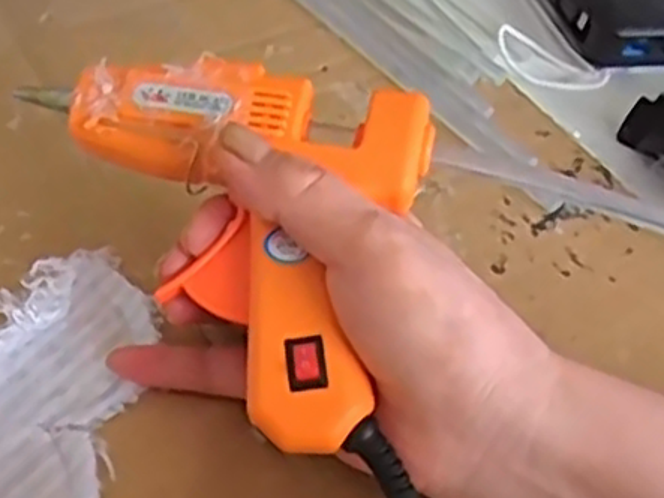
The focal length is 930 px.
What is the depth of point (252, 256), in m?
0.27
